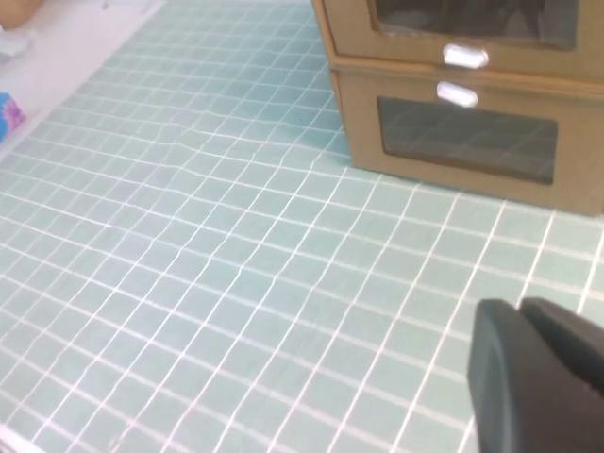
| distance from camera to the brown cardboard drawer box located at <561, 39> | 0.422 m. |
